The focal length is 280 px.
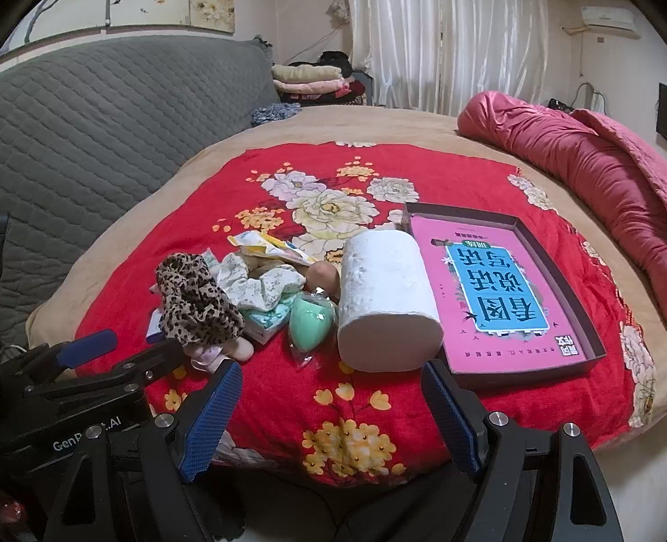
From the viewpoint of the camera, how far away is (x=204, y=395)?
0.276 ft

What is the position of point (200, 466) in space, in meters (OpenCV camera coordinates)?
(-0.043, 0.061, 0.063)

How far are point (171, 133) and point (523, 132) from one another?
51.98 inches

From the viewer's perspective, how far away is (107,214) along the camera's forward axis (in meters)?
0.52

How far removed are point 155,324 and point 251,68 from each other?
1.67 meters

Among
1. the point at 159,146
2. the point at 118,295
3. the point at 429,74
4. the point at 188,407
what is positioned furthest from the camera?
the point at 429,74

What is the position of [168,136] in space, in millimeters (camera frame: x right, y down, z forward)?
(-557, -468, 736)

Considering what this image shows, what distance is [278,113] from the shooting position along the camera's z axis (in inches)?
53.45

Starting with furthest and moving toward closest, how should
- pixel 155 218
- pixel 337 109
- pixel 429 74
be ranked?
pixel 429 74 → pixel 337 109 → pixel 155 218

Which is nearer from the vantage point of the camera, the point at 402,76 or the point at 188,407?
the point at 188,407

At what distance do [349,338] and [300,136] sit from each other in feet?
2.96

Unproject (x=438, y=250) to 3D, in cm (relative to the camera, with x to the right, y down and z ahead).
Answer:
(15.1, -3.0, 37.5)

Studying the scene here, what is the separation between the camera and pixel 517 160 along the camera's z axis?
84.7 centimetres

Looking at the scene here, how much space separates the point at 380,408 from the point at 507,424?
0.17 metres

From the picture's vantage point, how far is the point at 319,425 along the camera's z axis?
215 mm

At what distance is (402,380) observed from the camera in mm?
235

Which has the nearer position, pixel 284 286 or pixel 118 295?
pixel 284 286

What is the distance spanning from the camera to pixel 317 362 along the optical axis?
0.819 ft

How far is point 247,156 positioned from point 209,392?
0.76m

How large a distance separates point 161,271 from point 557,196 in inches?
37.71

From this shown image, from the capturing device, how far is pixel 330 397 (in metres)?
0.23

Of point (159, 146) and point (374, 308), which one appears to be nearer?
point (374, 308)

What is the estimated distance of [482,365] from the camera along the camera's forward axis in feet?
0.75
